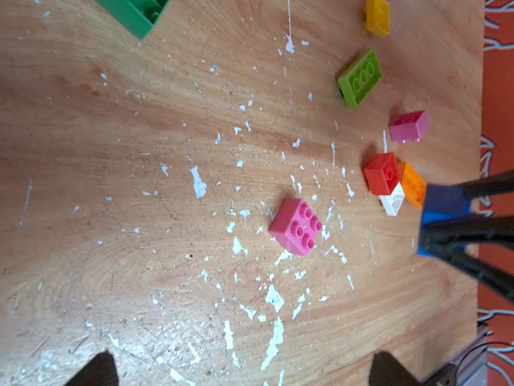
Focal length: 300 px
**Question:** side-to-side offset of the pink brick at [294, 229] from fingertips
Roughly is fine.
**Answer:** right 4cm

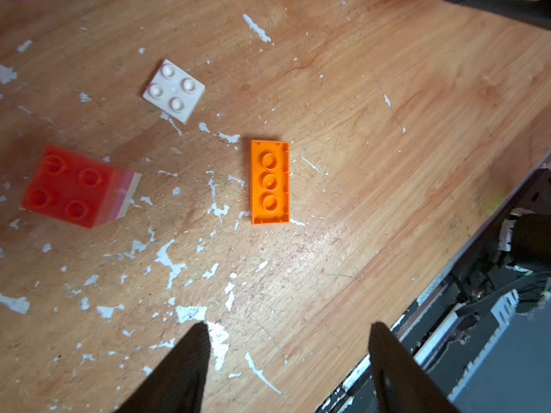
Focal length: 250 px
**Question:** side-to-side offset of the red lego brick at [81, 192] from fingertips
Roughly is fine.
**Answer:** left 10cm

